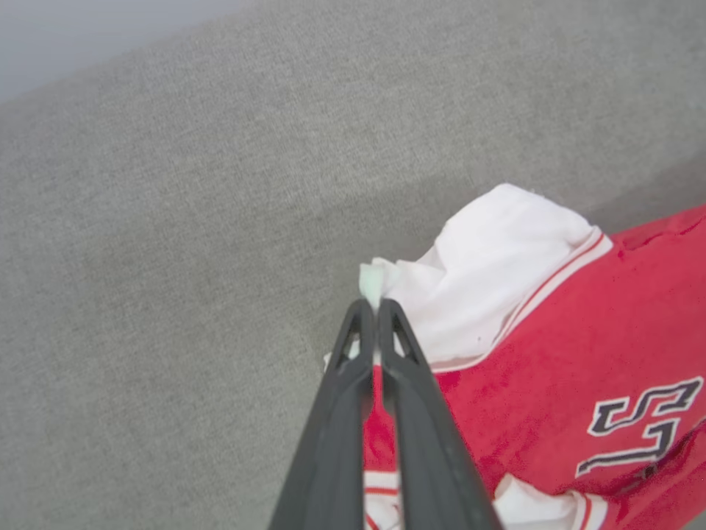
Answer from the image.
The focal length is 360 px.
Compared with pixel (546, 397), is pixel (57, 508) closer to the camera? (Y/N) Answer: N
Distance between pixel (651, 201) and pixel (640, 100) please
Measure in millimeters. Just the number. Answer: 83
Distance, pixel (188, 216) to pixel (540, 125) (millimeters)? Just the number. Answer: 260
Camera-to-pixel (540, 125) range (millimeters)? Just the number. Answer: 258
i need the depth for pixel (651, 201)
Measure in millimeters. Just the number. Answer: 246
